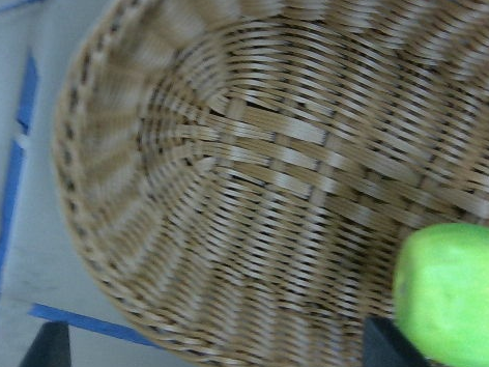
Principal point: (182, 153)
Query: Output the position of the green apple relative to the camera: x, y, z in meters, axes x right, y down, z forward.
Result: (0.142, 0.074, 0.247)
